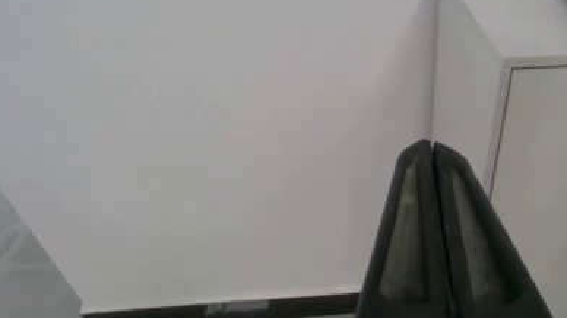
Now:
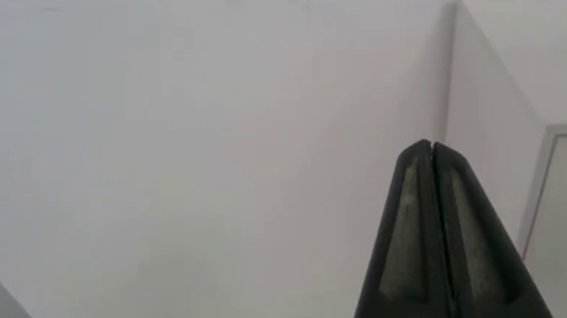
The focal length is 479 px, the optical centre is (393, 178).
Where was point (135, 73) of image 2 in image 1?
[161, 39]
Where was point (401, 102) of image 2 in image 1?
[393, 67]
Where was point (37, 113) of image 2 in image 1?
[75, 74]
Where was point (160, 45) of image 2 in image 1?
[183, 14]
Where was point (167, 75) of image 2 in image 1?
[189, 40]
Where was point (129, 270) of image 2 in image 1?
[149, 225]
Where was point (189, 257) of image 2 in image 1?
[204, 213]
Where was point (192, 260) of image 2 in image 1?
[206, 216]
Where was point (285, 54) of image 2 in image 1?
[292, 22]
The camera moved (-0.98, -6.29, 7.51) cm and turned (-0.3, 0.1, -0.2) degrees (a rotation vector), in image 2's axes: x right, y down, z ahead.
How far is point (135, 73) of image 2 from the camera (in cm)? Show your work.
Match in image 1: (161, 39)
Lens distortion: small
With the camera's turn undone = (161, 39) rotated by (0.3, -0.1, 0.2) degrees = (160, 35)
Disparity in y = 35 - 73 = -38 px
Pixels from centre = 35 - 178 = -143 px
Depth = (focal length · move down - pixels from centre · move ahead) / disparity = (479 · (-6.29) - (-143) · 7.51) / (-38) = (-3012.91 - (-1073.93)) / (-38) = -1938.98 / (-38) = 51.0 cm
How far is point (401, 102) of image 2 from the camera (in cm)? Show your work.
Match in image 1: (393, 67)
Lens distortion: small
With the camera's turn undone = (393, 67) rotated by (0.3, -0.1, 0.2) degrees = (393, 64)
Disparity in y = 64 - 102 = -38 px
Pixels from centre = 64 - 178 = -114 px
Depth = (focal length · move down - pixels from centre · move ahead) / disparity = (479 · (-6.29) - (-114) · 7.51) / (-38) = (-3012.91 - (-856.14)) / (-38) = -2156.77 / (-38) = 56.8 cm
